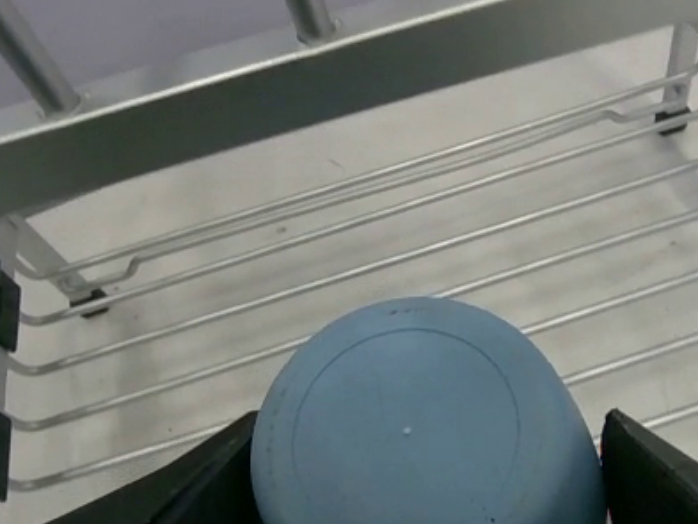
which of the surface at (574, 494) and the surface at (421, 265) does the camera see from farther away
Answer:
The surface at (421, 265).
Please tell me the depth of the surface at (134, 217) as seen from the camera.
Answer:
38.9 cm.
Is the surface at (247, 100) at less than 4 cm from the camera? True or false?
Answer:
False.
How far does the surface at (437, 365) lie from the point of view of this shot?
Answer:
11.2 cm.
